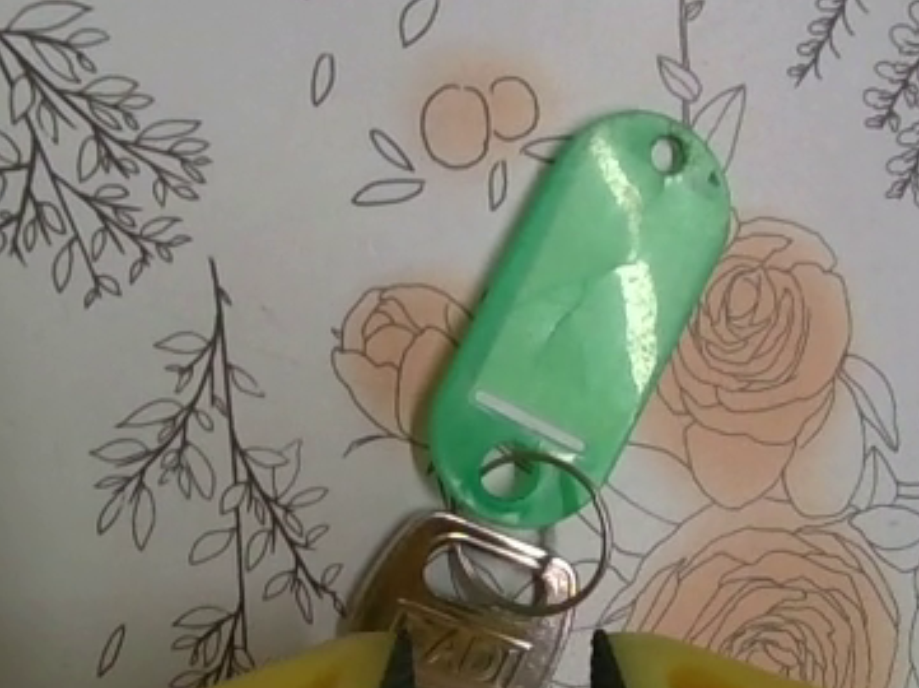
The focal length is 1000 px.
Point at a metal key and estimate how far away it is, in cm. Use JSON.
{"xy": [487, 658], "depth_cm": 11.3}
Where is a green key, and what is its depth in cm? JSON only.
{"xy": [599, 276], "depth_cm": 10.9}
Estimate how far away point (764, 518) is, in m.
0.12
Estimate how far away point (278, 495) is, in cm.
10.6
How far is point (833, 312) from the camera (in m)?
0.12
